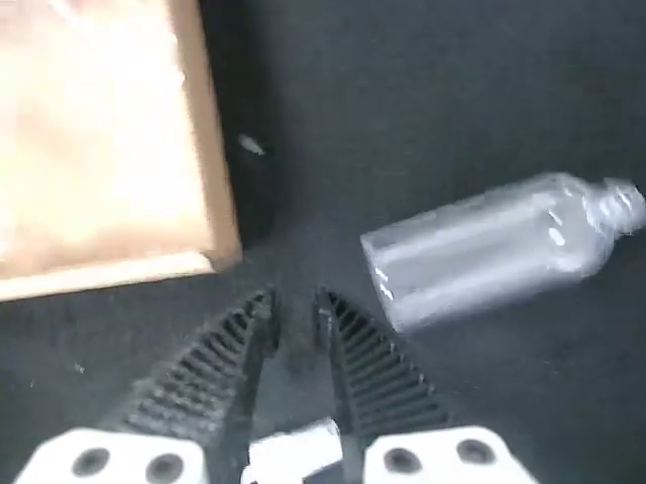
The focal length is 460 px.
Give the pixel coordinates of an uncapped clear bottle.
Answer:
[485, 252]

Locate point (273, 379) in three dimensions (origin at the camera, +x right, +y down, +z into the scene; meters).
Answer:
(-0.022, 0.070, 0.225)

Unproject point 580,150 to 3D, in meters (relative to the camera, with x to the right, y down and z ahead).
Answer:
(0.117, -0.038, 0.205)

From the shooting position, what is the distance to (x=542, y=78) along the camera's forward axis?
204 mm

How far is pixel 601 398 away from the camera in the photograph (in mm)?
213

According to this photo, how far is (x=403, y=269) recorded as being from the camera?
0.208m

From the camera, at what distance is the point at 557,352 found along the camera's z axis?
213mm

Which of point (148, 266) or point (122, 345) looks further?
point (122, 345)

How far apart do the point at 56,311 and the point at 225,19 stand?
0.542ft

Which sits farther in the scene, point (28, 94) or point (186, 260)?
point (28, 94)

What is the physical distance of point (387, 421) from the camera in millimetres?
87

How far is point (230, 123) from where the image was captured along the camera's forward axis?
0.708 ft

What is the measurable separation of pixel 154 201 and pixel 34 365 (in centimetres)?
10.6

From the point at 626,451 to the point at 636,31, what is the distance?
0.191m

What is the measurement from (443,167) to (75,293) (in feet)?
0.621

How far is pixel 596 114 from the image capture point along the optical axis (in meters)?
0.204

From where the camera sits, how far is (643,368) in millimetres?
210
